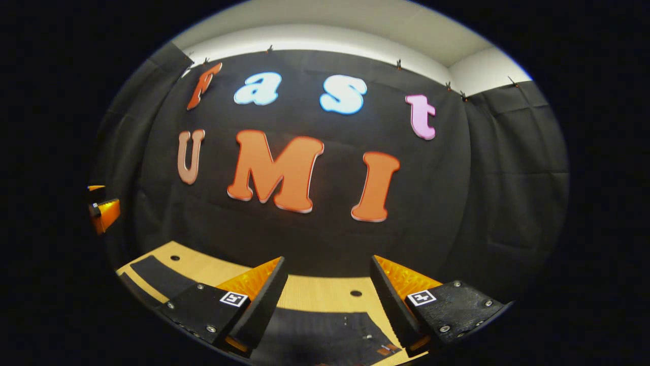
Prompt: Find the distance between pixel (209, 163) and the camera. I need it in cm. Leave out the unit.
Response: 55.5

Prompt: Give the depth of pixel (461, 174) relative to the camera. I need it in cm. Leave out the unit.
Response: 64.6

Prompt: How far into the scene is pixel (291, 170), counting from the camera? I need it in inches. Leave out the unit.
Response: 23.2

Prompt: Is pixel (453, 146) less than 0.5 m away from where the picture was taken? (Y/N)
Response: N

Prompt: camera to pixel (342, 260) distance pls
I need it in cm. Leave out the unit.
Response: 66.2

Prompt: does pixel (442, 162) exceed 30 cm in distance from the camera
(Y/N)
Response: Y

